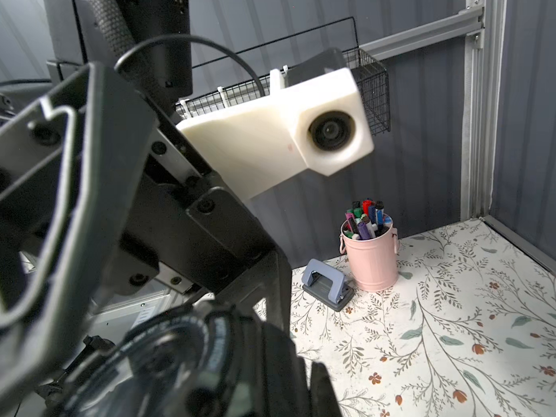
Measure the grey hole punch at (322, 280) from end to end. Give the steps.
Actual size: about 10.8 cm
Edge pixels: (305, 269), (350, 299)
Size in the image = sqrt((350 - 305)^2 + (299 - 269)^2) = 54 px
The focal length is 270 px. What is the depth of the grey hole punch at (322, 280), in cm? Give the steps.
Depth = focal length * actual size / size in the image = 270 * 10.8 / 54 = 54.0 cm
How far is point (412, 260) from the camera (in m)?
0.555
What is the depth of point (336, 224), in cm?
67.2
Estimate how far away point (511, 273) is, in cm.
46.6
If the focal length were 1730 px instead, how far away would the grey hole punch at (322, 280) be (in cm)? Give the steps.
Depth = focal length * actual size / size in the image = 1730 * 10.8 / 54 = 346.0 cm
